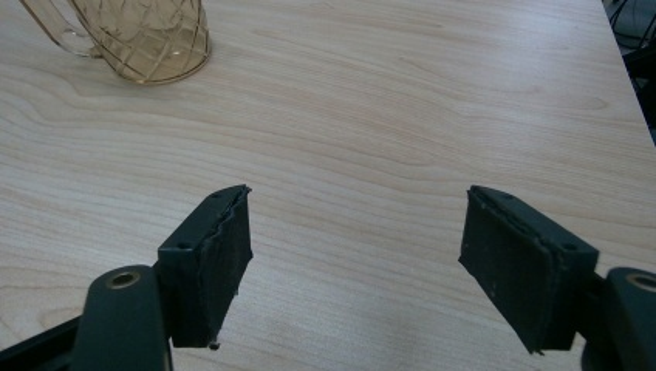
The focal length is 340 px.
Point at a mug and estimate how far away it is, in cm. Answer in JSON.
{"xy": [149, 34], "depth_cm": 20.0}
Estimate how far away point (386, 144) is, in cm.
19.3
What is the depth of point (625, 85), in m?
0.231
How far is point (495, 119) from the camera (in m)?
0.208
